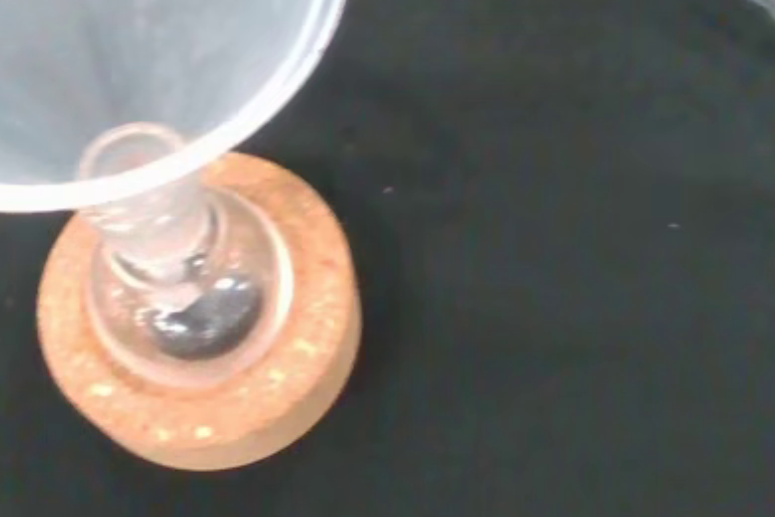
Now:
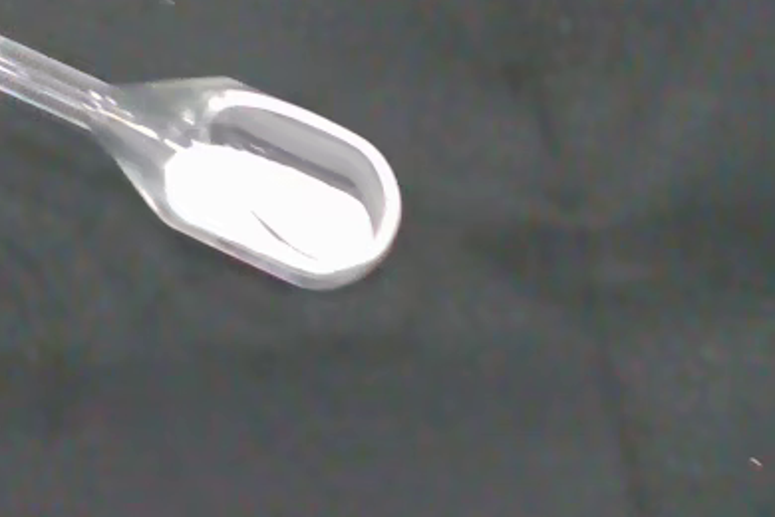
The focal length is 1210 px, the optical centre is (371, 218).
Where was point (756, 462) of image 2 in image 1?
out of view
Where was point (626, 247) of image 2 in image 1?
out of view
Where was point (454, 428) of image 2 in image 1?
out of view
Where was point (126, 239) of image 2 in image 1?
out of view
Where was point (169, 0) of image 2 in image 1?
out of view
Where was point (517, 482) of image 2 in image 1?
out of view
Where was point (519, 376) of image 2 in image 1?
out of view
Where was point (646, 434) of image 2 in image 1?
out of view
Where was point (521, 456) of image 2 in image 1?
out of view
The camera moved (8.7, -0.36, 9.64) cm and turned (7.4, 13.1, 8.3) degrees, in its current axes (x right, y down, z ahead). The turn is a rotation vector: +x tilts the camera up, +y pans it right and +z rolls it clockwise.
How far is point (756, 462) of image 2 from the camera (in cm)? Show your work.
In image 1: out of view, so can't triangulate
Estimated depth: about 25.4 cm
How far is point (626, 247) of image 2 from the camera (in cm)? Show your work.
In image 1: out of view, so can't triangulate
Estimated depth: about 27.8 cm
